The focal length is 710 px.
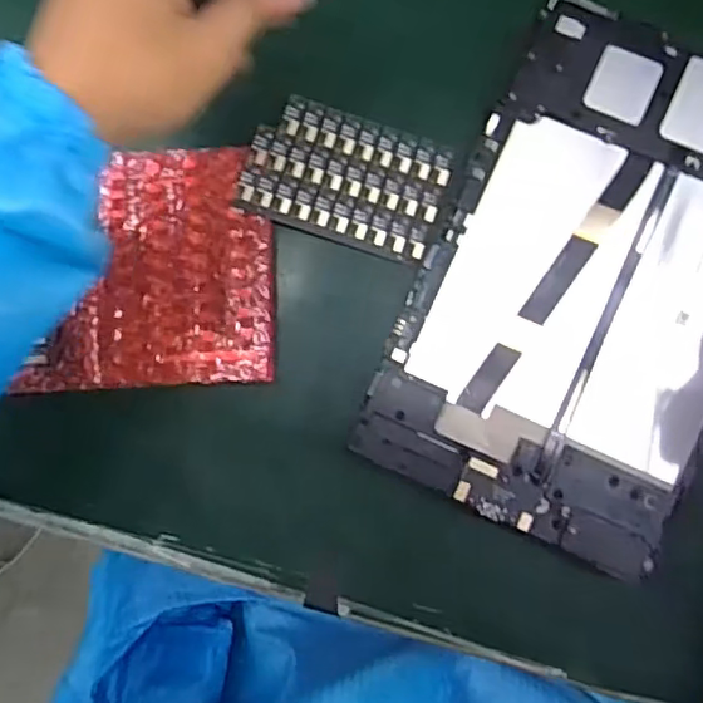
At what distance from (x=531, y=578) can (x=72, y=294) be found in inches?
9.27

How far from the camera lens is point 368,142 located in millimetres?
364

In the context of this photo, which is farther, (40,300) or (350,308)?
(350,308)

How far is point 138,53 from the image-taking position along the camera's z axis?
26.2 cm

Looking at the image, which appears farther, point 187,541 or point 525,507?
point 187,541

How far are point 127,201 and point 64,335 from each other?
0.250ft

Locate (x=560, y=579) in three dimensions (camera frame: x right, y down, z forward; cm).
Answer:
(9.5, 10.3, 32.0)

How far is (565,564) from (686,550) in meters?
0.119

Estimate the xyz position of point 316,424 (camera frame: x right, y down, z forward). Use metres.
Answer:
(-0.017, 0.037, 0.365)

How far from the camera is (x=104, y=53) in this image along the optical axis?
0.850 ft

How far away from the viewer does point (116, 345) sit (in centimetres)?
36.7

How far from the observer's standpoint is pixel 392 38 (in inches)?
17.66

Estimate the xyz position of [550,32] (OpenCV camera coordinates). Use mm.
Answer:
(94, -151, 331)

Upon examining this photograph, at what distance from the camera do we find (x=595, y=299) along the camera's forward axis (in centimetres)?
32.3

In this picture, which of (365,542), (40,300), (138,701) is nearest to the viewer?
(40,300)

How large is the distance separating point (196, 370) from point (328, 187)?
0.114 meters

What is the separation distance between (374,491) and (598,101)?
0.711ft

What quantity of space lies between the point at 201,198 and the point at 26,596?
0.866m

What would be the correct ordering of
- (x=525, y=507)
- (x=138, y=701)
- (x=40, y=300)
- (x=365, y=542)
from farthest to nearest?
(x=138, y=701)
(x=365, y=542)
(x=525, y=507)
(x=40, y=300)

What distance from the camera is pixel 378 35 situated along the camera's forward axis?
1.478ft

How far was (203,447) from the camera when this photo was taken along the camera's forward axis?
1.214ft

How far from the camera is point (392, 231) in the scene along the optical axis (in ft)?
1.181
